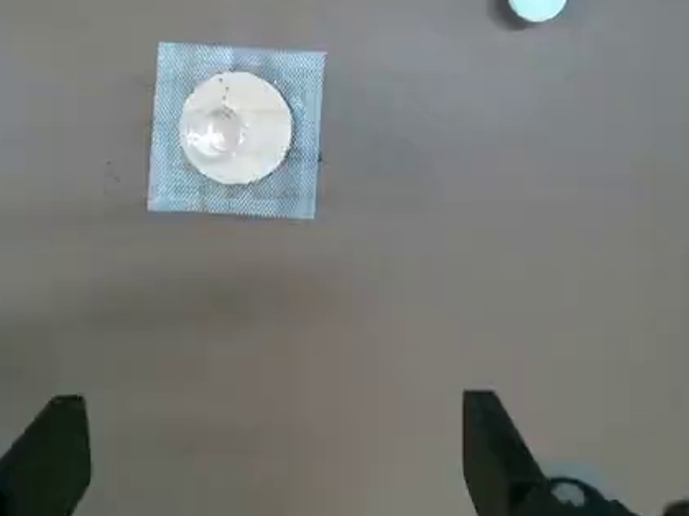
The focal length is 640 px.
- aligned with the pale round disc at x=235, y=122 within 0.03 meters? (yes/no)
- no
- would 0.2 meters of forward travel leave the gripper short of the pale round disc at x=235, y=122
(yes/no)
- yes
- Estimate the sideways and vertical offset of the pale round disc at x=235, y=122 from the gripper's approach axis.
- 0.052 meters to the left, then 0.055 meters up
